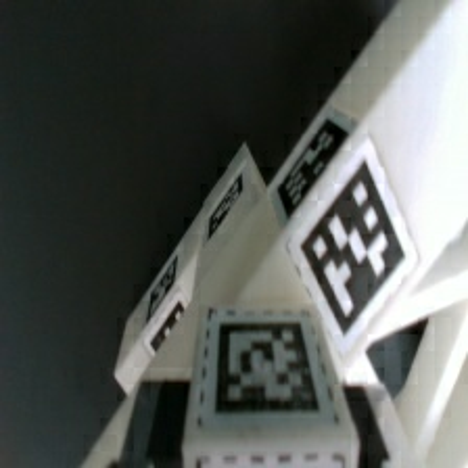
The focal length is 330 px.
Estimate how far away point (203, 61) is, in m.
0.173
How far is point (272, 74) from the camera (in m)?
0.175
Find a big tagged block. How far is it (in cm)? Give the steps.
Position in the image: (266, 391)
Edge pixels: (191, 388), (341, 388)
Size in pixels = 341 − 191 = 150 px
True size ≈ 2.9 cm
Depth = focal length × true size / size in pixels = 330 × 2.9 / 150 = 6.4 cm
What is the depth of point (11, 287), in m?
0.190
